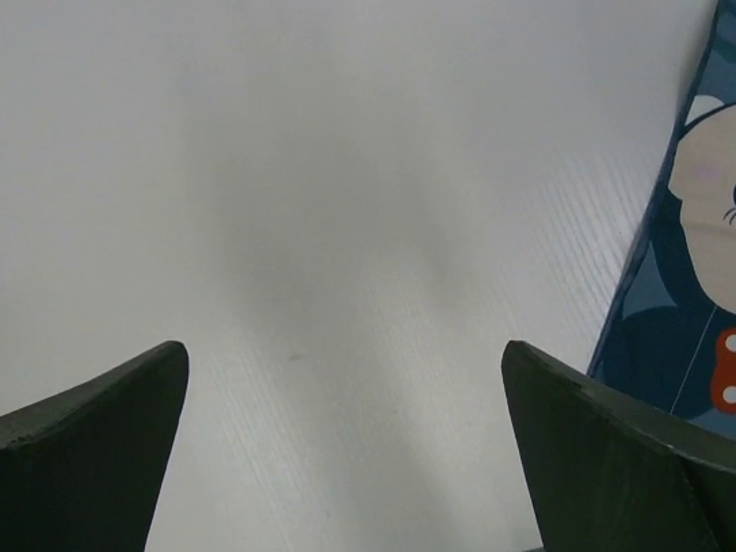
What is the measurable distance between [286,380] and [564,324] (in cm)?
18.9

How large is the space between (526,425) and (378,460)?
25.3 cm

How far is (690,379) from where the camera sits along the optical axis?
313 millimetres

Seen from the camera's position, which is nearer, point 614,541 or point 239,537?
point 614,541

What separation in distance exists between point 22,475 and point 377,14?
0.330m

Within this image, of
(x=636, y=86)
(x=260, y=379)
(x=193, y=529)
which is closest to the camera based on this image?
(x=636, y=86)

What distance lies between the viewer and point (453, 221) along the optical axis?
0.336 meters

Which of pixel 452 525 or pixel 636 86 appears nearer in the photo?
pixel 636 86

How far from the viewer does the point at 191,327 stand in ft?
1.272

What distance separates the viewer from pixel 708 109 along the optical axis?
0.977ft

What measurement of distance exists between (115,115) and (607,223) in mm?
347

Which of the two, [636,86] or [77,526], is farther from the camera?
[636,86]

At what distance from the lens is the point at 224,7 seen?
14.09 inches

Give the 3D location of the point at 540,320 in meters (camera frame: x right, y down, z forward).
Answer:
(0.106, 0.028, 0.331)

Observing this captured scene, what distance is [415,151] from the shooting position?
33.8 cm

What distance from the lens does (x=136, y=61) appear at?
0.378 m

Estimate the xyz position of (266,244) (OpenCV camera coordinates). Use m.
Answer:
(-0.071, -0.022, 0.367)

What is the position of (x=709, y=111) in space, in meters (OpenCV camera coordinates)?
(0.191, -0.092, 0.298)

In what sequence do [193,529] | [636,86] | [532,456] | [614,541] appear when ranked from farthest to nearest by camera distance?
[193,529] > [636,86] > [532,456] > [614,541]

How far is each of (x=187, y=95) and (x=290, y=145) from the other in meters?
0.087

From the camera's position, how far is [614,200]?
314 millimetres

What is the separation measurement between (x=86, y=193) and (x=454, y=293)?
287 mm

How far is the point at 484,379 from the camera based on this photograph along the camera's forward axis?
1.121 feet
